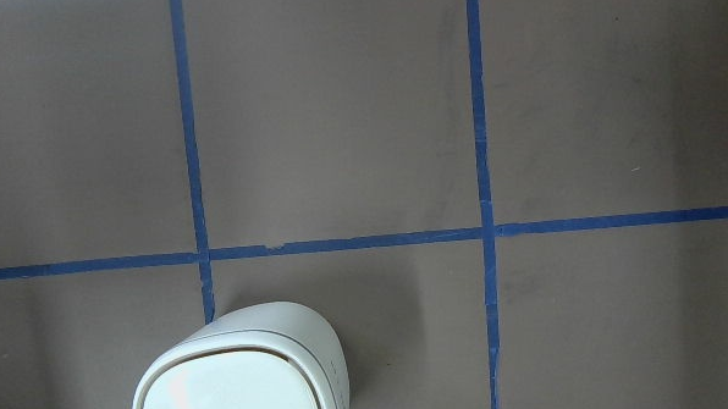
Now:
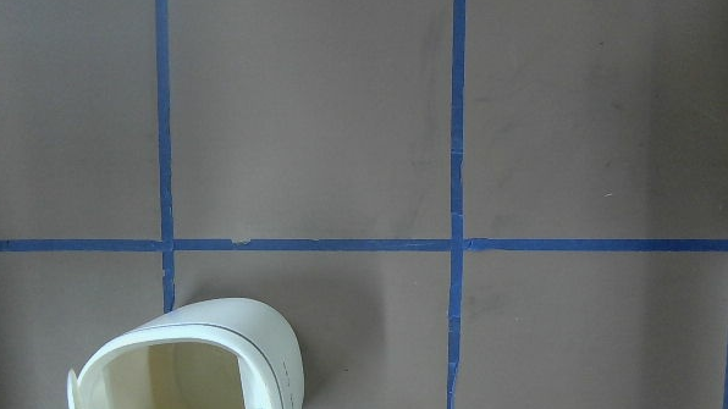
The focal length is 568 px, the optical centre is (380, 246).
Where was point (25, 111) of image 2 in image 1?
[53, 137]
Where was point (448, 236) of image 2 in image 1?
[479, 224]
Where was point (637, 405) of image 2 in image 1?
[680, 377]
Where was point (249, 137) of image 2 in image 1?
[274, 143]
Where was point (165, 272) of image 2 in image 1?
[203, 284]
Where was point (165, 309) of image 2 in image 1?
[206, 320]
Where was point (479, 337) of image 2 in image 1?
[517, 321]
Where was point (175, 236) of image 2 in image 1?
[210, 246]
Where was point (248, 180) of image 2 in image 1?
[277, 185]
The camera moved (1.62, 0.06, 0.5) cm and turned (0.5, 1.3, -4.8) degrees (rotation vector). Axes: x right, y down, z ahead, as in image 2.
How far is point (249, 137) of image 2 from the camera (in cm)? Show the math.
Match in image 1: (274, 143)
Lens distortion: small
Without the rotation = (274, 143) rotated by (-0.5, -1.3, 4.8) degrees = (270, 139)
Parallax in x = 270 - 249 = 21 px
Pixels from centre = 270 - 380 = -110 px
Depth = (focal length * move right - pixels from centre * move ahead) / parallax = (568 * 1.62 - (-110) * 0.5) / 21 = (920.16 - (-55)) / 21 = 975.16 / 21 = 46.4 cm
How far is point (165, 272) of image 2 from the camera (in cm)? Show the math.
Match in image 1: (203, 284)
Lens distortion: small
Without the rotation = (203, 284) rotated by (-0.5, -1.3, 4.8) degrees = (186, 274)
Parallax in x = 186 - 165 = 21 px
Pixels from centre = 186 - 380 = -194 px
Depth = (focal length * move right - pixels from centre * move ahead) / parallax = (568 * 1.62 - (-194) * 0.5) / 21 = (920.16 - (-97)) / 21 = 1017.16 / 21 = 48.4 cm
